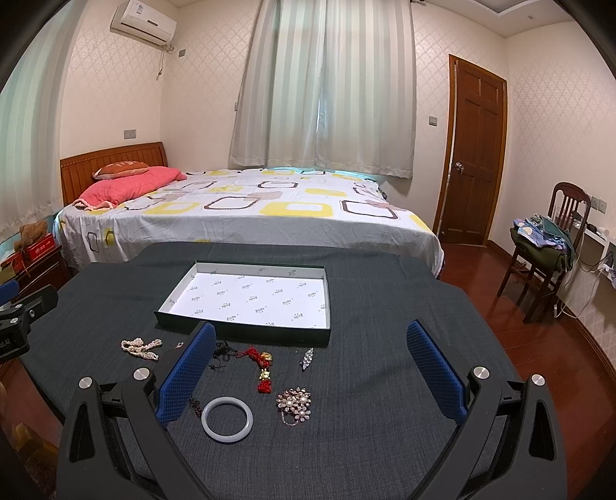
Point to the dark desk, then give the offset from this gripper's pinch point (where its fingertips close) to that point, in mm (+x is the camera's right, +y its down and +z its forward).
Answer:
[384,384], offset (110, 155, 178)

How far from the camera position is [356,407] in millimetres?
274

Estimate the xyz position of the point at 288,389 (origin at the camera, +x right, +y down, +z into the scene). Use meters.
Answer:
(-0.032, 0.188, 0.301)

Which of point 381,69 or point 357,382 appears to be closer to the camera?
point 357,382

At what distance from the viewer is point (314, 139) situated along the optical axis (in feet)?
6.206

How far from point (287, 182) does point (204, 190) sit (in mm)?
517

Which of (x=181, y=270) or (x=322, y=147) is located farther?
(x=322, y=147)

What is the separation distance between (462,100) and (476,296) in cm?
187.4

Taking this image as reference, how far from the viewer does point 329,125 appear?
1813 millimetres

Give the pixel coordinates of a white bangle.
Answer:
(227, 418)

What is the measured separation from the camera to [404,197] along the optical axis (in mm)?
2130

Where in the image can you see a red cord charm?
(262, 364)

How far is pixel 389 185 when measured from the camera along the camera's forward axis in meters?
2.080

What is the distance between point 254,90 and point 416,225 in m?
1.884

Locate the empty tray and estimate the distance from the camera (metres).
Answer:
(246, 330), 0.373 metres

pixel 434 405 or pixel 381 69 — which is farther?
pixel 381 69

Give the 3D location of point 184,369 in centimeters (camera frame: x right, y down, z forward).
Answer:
(-4.9, 4.3, 7.5)

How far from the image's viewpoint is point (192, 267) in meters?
0.535

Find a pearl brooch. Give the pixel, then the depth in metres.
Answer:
(294, 404), 0.269 metres

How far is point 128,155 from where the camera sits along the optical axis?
4.851ft

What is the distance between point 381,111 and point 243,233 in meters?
1.754

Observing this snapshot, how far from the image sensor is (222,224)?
2.572ft
